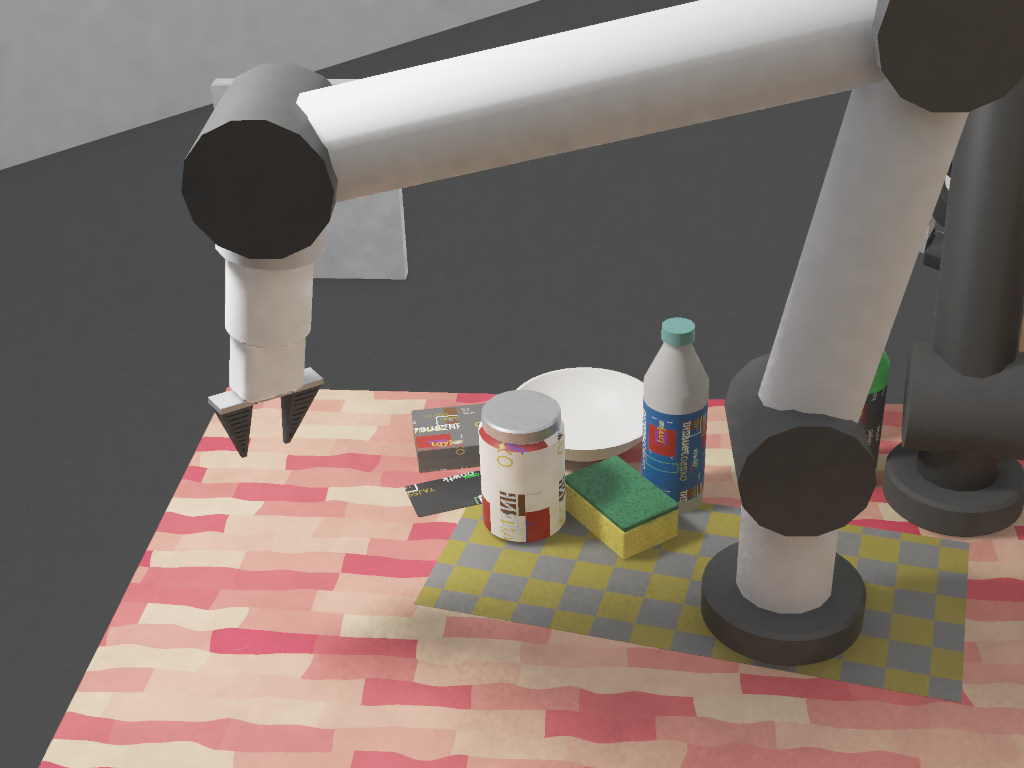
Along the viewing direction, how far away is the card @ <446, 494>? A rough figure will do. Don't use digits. five feet
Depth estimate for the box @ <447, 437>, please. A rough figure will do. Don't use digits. five feet
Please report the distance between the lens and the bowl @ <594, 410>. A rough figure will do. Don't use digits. five feet
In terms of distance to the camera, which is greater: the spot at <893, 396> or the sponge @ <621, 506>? the spot at <893, 396>
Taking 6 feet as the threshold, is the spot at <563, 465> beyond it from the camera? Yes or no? no
